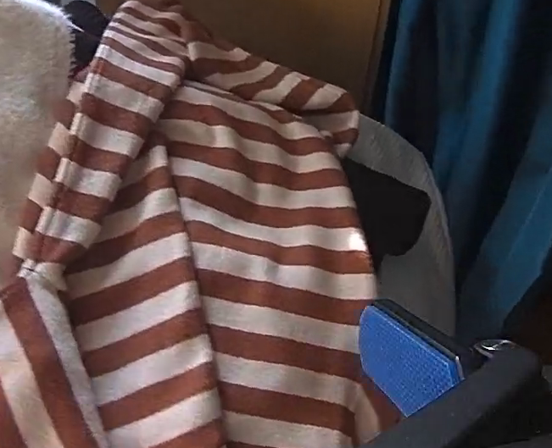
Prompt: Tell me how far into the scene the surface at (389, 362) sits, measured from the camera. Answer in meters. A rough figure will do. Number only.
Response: 0.12

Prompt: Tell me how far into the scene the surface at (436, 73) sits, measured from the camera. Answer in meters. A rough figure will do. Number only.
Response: 0.59

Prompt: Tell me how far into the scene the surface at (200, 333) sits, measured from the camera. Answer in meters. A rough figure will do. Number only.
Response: 0.32

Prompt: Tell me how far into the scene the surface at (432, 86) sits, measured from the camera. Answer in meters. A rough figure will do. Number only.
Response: 0.61

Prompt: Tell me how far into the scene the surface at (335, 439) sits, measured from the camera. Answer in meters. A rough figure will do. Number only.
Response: 0.33

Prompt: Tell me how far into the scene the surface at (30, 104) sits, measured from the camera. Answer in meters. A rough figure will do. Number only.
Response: 0.33

